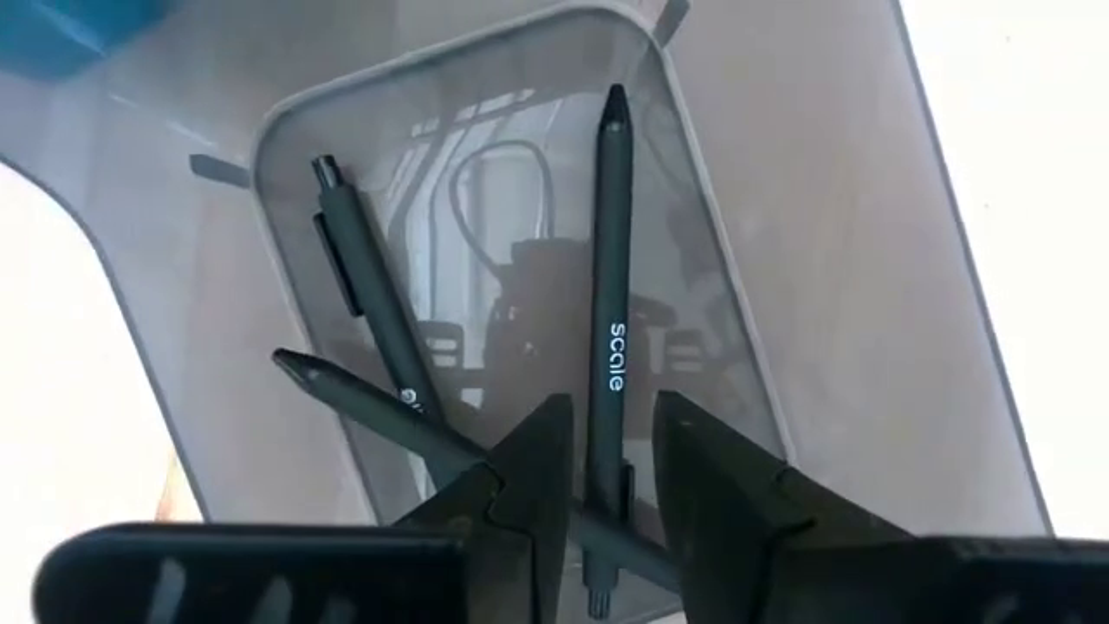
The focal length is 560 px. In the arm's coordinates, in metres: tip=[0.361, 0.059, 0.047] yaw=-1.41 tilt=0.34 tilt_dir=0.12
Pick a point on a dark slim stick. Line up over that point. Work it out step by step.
Dark slim stick: at (359, 257)
Spot straight below the gripper: (594, 385)
Error right in the image ≈ -0.066 m
Error up in the image ≈ 0.036 m
Image right, in the arm's axes = (cos(yaw), sin(yaw)) = (cos(-1.41), sin(-1.41)) = (0.160, -0.987)
Image up, in the arm's axes = (-sin(yaw), cos(yaw)) = (0.987, 0.160)
Move = error right × image right + error up × image up = -0.066 × (0.160, -0.987) + 0.036 × (0.987, 0.160) = (0.025, 0.071) m
Target = tip + move = (0.361, 0.059) + (0.025, 0.071) = (0.386, 0.130) m
Length of the move = √(0.025² + 0.071²) = 0.075 m
Lined up before the move (within 0.02 m)? 0.075 ≥ 0.02, so no
